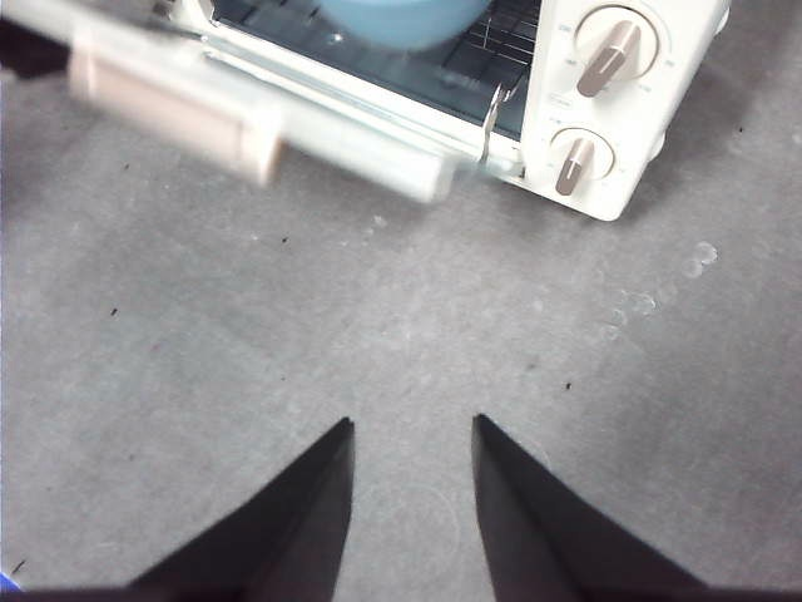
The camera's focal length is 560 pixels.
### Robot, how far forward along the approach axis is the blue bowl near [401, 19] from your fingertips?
Roughly 0.211 m.

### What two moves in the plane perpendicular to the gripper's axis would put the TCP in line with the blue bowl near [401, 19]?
0.005 m to the left, 0.100 m up.

